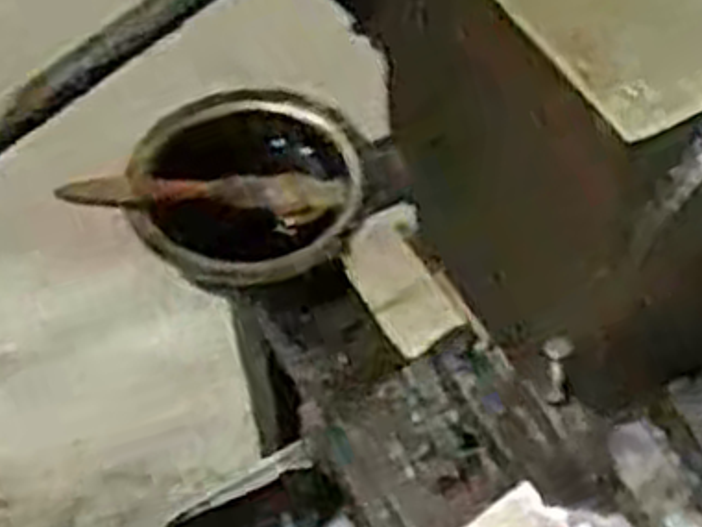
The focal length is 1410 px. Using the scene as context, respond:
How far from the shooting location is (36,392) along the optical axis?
5.190ft

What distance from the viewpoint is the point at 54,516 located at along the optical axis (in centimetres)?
152.5

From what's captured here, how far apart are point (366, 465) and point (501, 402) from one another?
3.07 inches

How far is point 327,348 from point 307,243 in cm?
6.7

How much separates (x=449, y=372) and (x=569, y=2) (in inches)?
8.58

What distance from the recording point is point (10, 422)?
1573 mm

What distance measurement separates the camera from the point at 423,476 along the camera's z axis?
726mm

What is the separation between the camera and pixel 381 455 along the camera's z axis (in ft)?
2.41

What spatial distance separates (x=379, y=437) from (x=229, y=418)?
2.681 feet

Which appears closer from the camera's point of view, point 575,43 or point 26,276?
point 575,43

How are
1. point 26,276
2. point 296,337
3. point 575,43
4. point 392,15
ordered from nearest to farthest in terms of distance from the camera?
point 575,43
point 392,15
point 296,337
point 26,276

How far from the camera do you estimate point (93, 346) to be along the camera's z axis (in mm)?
1589

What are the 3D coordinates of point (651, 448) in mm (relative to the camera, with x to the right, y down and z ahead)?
(122, 75, 570)

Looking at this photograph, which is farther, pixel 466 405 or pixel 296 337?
pixel 296 337

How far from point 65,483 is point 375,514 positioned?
2.900ft

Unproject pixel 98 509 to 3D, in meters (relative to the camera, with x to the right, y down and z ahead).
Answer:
(-0.267, 0.260, 1.520)

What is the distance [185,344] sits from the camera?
1565mm

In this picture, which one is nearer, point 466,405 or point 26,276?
point 466,405

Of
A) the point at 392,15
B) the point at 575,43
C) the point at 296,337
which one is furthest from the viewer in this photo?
the point at 296,337

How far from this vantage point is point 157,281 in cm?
158.4

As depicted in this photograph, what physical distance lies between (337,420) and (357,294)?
0.08m

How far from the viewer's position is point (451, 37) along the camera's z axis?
2.408 ft

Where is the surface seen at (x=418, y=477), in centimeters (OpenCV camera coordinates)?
(3.5, 11.0, 72.7)
